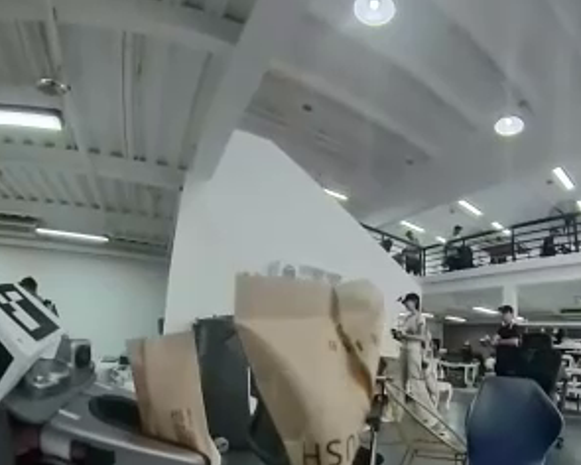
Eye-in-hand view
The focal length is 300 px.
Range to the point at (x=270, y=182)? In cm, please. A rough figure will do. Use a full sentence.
Along the camera's viewing axis, the point at (x=270, y=182) is 403 cm out.
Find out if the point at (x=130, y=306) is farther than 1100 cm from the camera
Nope.
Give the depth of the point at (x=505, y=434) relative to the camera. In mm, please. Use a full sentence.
In camera coordinates, the point at (x=505, y=434) has a depth of 856 mm.
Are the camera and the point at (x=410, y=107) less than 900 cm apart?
Yep.
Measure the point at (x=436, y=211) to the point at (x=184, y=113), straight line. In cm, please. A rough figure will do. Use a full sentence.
The segment joining the point at (x=436, y=211) and the point at (x=184, y=113) has a length of 744 cm.
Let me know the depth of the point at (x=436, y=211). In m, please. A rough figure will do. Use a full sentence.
The camera sees the point at (x=436, y=211) at a depth of 8.03 m.
